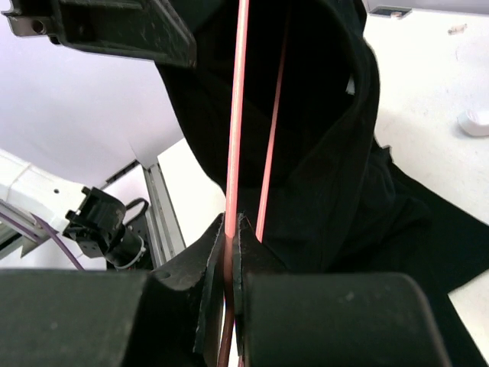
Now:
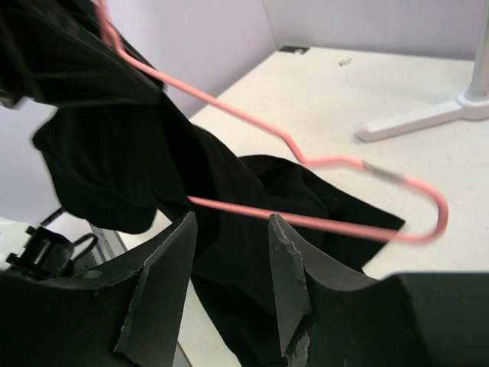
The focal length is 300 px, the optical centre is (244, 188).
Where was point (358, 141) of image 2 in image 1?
[461, 135]
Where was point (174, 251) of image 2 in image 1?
on the gripper
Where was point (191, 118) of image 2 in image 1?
hidden
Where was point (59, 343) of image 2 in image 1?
on the gripper
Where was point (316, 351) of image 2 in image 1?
on the gripper
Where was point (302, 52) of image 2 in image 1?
[401, 16]
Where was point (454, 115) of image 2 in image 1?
out of view
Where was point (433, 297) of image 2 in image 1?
on the gripper
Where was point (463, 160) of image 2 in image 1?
out of view
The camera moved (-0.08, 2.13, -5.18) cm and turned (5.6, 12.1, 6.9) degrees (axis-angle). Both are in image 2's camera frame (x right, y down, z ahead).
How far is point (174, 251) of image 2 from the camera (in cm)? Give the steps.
In image 1: it moves with the camera, so can't triangulate
Estimated depth ≈ 10.0 cm
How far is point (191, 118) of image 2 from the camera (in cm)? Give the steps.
In image 1: hidden, so can't triangulate
Estimated depth ≈ 83.3 cm
